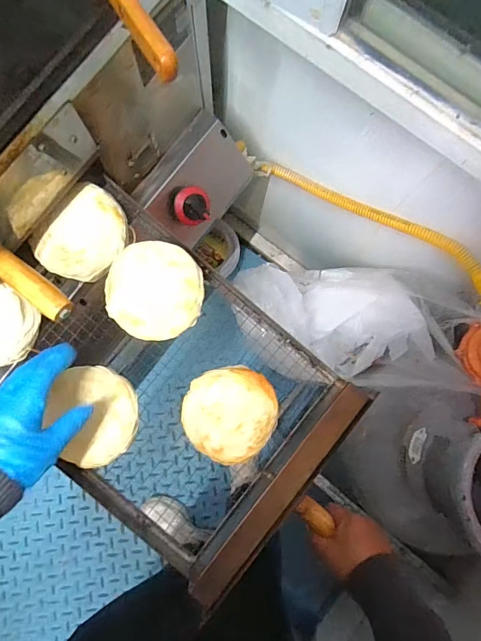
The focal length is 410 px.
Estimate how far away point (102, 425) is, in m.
0.445
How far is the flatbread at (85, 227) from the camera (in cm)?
48.5
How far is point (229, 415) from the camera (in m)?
0.456
